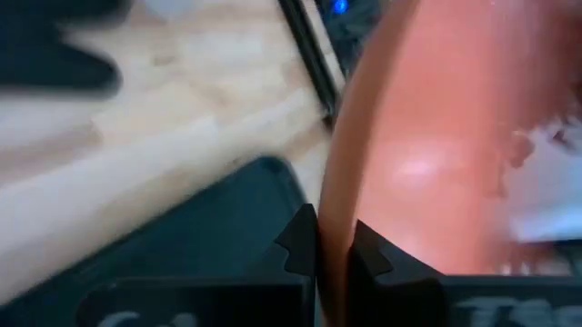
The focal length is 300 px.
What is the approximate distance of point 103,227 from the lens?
0.909 feet

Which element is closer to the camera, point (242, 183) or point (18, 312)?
point (18, 312)

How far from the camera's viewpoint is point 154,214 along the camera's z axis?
320 millimetres

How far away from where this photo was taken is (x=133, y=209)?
0.30 m

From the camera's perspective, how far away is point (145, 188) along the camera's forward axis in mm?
319

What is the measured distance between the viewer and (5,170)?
0.756 feet

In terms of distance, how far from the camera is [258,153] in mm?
491

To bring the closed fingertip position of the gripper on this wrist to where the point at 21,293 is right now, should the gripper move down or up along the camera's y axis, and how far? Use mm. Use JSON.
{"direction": "down", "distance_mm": 77}

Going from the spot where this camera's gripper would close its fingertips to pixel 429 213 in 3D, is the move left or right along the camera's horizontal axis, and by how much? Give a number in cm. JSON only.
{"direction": "right", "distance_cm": 5.7}

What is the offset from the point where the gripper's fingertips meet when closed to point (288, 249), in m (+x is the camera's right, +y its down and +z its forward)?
(-0.011, 0.001, -0.039)

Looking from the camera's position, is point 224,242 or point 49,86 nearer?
point 49,86

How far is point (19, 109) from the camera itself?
0.24 metres

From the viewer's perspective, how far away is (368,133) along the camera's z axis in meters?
0.08

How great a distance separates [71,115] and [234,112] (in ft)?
0.73

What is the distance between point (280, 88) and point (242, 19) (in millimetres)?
142

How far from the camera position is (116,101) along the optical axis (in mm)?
314

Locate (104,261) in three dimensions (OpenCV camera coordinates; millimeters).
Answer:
(-175, 87, 269)

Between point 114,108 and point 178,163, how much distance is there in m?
0.09

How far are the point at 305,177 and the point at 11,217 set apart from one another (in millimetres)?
438

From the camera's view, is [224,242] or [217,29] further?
[217,29]

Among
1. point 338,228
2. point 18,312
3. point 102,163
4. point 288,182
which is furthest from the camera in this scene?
point 288,182

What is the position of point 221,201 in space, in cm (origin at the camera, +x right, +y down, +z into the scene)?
(-9.8, 4.7, 40.0)

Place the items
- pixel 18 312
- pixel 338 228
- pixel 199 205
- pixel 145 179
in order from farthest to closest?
1. pixel 199 205
2. pixel 145 179
3. pixel 18 312
4. pixel 338 228

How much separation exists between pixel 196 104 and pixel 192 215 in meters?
0.15

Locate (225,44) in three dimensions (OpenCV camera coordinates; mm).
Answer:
(-112, -201, 481)

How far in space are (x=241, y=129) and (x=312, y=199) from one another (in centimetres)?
21.6

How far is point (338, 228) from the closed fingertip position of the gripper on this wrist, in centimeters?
3.0
